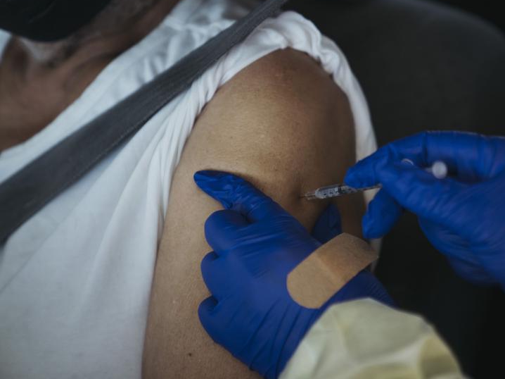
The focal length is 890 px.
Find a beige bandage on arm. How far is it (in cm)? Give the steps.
Pixel: (328, 270)
Edges: (291, 297), (366, 242)
Apparent span = √((366 - 291)² + (297 - 242)²) = 93 px
True span ≈ 5.6 cm
Depth = focal length × true span / apparent span = 890 × 5.6 / 93 = 53.6 cm
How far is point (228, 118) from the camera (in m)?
0.601
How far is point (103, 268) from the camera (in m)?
0.588
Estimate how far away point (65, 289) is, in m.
0.594
